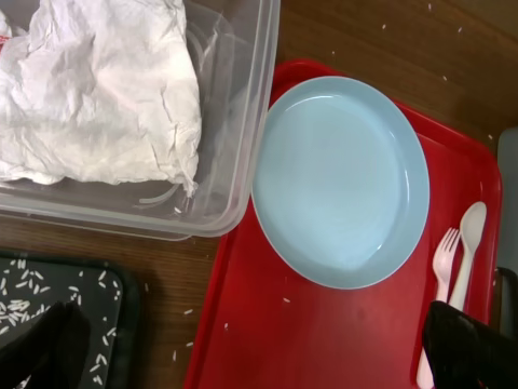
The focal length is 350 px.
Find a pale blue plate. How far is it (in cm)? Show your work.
Pixel: (340, 182)
Endpoints: (323, 284), (362, 84)
Apparent size = √((362 - 323)² + (284 - 84)²) = 204 px
True size ≈ 18.3 cm
Distance = focal length × true size / apparent size = 350 × 18.3 / 204 = 31.4 cm
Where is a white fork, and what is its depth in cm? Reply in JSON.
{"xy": [444, 255], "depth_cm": 35.3}
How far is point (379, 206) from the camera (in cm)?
33.4
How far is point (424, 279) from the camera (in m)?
0.349
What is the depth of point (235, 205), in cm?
18.1
